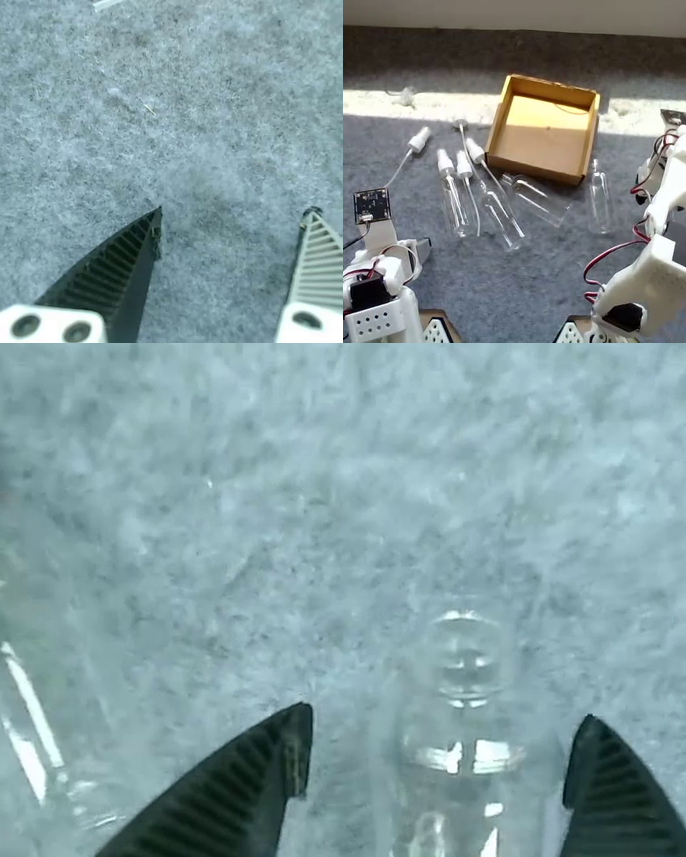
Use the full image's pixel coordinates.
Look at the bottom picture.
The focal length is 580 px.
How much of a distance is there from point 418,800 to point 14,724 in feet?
0.350

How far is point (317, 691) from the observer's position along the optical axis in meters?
0.143

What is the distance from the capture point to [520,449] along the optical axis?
11.7cm

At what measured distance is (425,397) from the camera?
11.4 centimetres

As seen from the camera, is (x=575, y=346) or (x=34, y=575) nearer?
(x=575, y=346)

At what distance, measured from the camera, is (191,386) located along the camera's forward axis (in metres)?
0.116

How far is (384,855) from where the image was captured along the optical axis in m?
0.164

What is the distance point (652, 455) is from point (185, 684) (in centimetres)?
11.6

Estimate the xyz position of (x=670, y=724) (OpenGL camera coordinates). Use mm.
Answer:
(80, -30, -141)

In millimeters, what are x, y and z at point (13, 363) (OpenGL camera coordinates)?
(-64, 46, -117)

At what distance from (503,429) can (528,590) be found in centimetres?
3.6

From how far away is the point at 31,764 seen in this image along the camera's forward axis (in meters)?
0.159

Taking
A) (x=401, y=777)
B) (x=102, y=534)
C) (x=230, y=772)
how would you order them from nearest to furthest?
(x=230, y=772) < (x=102, y=534) < (x=401, y=777)

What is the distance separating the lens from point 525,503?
0.121 m

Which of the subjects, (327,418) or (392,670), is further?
(392,670)

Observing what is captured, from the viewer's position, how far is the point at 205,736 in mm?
152

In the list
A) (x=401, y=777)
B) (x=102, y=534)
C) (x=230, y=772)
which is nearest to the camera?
(x=230, y=772)

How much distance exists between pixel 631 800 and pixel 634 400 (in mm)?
74

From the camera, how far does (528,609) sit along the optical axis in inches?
5.15

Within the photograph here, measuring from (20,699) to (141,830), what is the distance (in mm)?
82

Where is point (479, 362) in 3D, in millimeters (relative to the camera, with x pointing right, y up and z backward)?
(26, 45, -111)

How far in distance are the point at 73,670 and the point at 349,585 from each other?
0.072m
